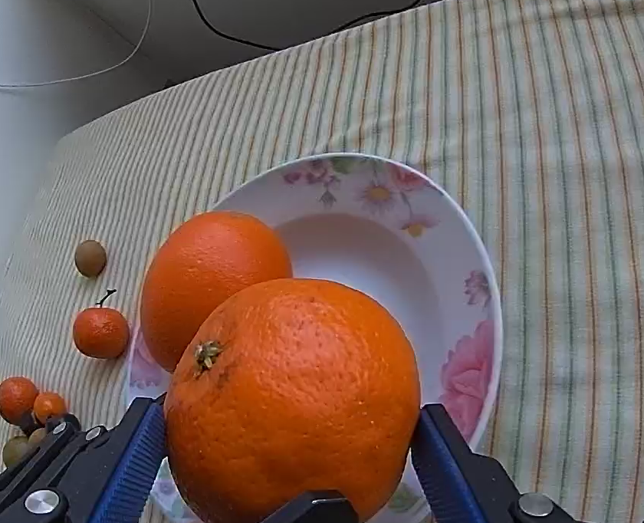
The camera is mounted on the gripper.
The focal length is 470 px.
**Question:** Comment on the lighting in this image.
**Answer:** The scene is lit by soft, fairly even light, with a dimmer area toward the top left.

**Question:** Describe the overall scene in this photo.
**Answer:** A gripper with dark jaws and blue pads is closed around a large orange fruit above a white plate with a floral rim, where another orange fruit rests. Several smaller orange and brownish-green round items lie to the left on a striped cloth. Thin cables run across the pale area at the top.

**Question:** Quick one: depth of the big orange @ (x=294, y=396) in inches? Digits only.
**Answer:** 3.6

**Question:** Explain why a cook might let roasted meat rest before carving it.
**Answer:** Resting lets the juices settle back into the meat so that less liquid runs out when it is cut.

**Question:** The small mandarin @ (x=100, y=332) and the flowered plate @ (x=471, y=281): distance in inches? Digits only.
**Answer:** 8.4

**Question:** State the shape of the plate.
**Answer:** Round with a raised rim

